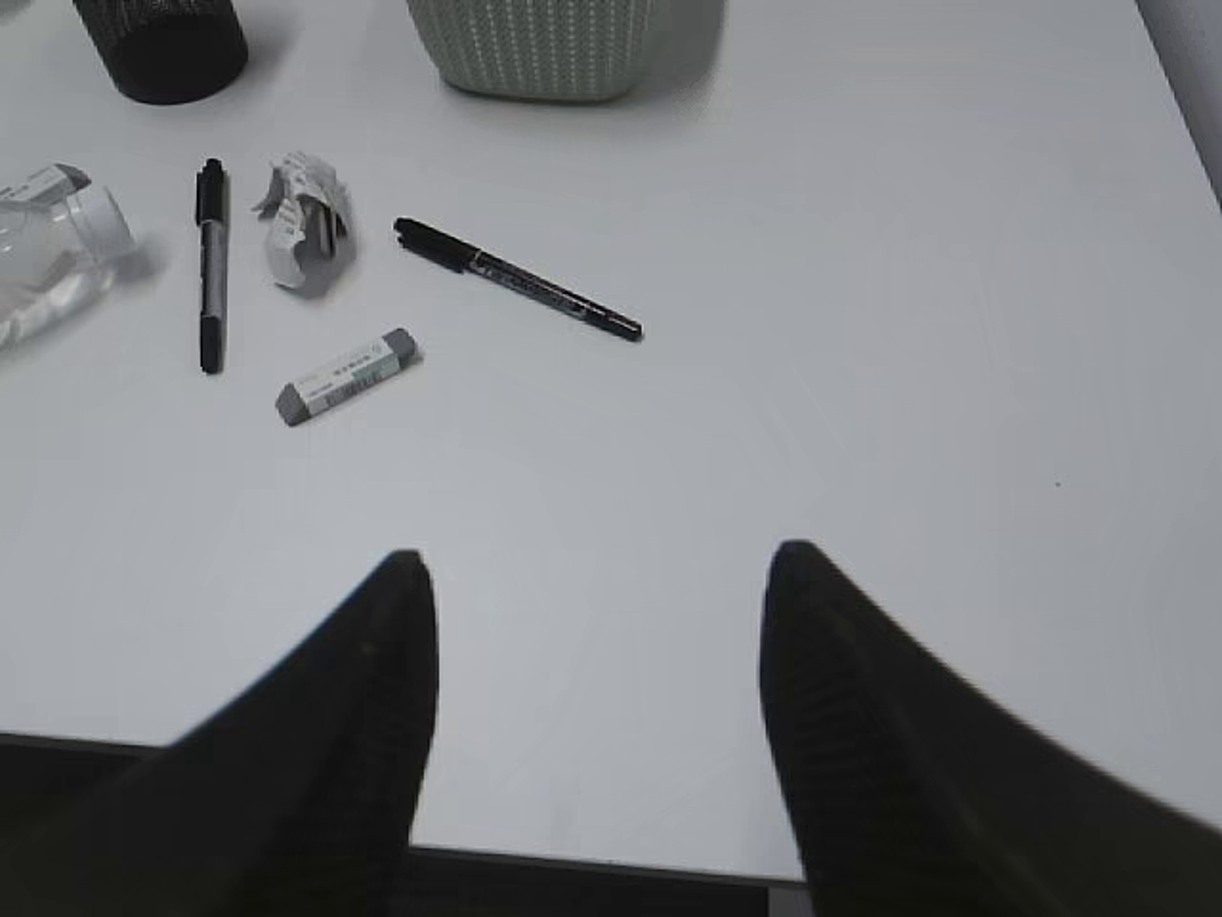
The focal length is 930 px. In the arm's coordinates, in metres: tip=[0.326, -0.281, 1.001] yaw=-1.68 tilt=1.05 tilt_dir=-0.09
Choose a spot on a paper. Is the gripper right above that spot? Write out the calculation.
Paper: at (308, 199)
Spot straight below the gripper: (626, 907)
Error right in the image ≈ -0.138 m
Error up in the image ≈ 0.291 m
Image right, in the arm's axes = (cos(yaw), sin(yaw)) = (cos(-1.68), sin(-1.68)) = (-0.109, -0.994)
Image up, in the arm's axes = (-sin(yaw), cos(yaw)) = (0.994, -0.109)
Move = error right · image right + error up · image up = -0.138 · (-0.109, -0.994) + 0.291 · (0.994, -0.109) = (0.304, 0.105) m
New position = tip + move = (0.326, -0.281) + (0.304, 0.105) = (0.630, -0.176) m
Length of the move = √(0.304² + 0.105²) = 0.322 m
Lined up (within 0.02 m)? 0.322 ≥ 0.02, so no
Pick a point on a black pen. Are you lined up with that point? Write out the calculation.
Black pen: at (451, 253)
Spot straight below the gripper: (626, 907)
Error right in the image ≈ -0.075 m
Error up in the image ≈ 0.284 m
Image right, in the arm's axes = (cos(yaw), sin(yaw)) = (cos(-1.68), sin(-1.68)) = (-0.109, -0.994)
Image up, in the arm's axes = (-sin(yaw), cos(yaw)) = (0.994, -0.109)
Move = error right · image right + error up · image up = -0.075 · (-0.109, -0.994) + 0.284 · (0.994, -0.109) = (0.290, 0.044) m
New position = tip + move = (0.326, -0.281) + (0.290, 0.044) = (0.616, -0.237) m
Length of the move = √(0.290² + 0.044²) = 0.293 m
Lined up (within 0.02 m)? 0.293 ≥ 0.02, so no
